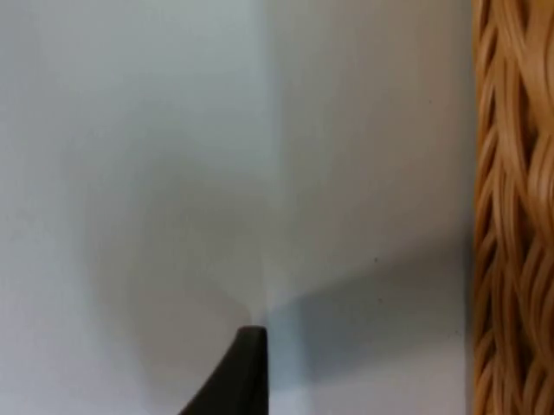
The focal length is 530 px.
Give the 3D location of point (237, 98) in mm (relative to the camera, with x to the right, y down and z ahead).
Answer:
(-9, -25, 114)

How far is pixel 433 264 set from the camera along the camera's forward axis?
131 millimetres

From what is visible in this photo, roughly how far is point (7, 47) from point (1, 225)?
1.33 inches

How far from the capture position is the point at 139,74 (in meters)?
0.107

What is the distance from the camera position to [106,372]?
0.381ft

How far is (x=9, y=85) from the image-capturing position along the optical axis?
0.100m

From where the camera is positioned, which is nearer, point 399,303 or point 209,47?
point 209,47

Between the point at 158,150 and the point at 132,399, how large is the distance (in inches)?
2.20

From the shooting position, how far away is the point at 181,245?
0.380 feet

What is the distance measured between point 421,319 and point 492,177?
43mm

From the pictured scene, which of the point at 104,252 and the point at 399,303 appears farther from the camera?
the point at 399,303

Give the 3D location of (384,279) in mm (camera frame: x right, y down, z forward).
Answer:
(26, 15, 131)

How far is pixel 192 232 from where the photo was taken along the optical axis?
0.381 ft

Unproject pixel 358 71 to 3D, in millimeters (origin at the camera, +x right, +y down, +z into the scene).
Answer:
(18, -33, 121)

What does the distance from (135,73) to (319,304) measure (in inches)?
2.64

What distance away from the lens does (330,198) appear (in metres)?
0.125

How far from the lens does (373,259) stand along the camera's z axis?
0.425ft

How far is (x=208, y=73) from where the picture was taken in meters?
0.111

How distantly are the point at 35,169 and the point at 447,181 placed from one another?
0.294 feet

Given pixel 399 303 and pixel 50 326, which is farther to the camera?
pixel 399 303

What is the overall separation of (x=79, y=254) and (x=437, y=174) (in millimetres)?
82
